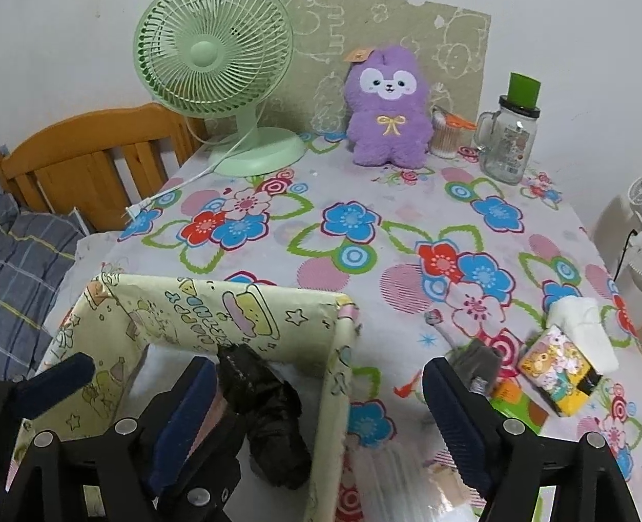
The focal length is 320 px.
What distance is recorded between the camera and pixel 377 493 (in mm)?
173

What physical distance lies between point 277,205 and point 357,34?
355 mm

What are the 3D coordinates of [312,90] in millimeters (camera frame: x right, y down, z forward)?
(-15, -328, 545)

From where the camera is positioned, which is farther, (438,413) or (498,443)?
(438,413)

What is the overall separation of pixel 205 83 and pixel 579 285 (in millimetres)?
539

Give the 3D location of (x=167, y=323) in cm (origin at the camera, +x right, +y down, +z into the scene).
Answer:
(-11.7, 4.7, 21.8)

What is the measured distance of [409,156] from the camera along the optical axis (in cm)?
46.5

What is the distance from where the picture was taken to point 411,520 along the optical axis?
0.511 feet

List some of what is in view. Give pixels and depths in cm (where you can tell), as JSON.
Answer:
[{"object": "green desk fan", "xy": [219, 71], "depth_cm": 32.8}, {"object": "clear plastic pack", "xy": [404, 506]}, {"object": "white pack", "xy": [583, 327], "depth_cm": 22.6}, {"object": "colourful tissue pack", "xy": [560, 370], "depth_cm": 19.7}, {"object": "yellow cartoon-print box", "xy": [337, 388], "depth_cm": 14.0}, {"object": "purple plush toy", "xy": [388, 109], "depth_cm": 43.9}]

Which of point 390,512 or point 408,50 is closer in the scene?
point 390,512

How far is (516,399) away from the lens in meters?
0.191

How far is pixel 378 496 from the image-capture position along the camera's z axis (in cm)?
17.1

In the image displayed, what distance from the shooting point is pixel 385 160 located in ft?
1.580

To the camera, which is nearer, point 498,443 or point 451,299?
point 498,443

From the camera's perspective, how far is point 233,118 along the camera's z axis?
23.59 inches

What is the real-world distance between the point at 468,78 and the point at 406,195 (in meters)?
0.300

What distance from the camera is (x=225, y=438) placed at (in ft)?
0.312

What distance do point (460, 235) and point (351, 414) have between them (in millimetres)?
255
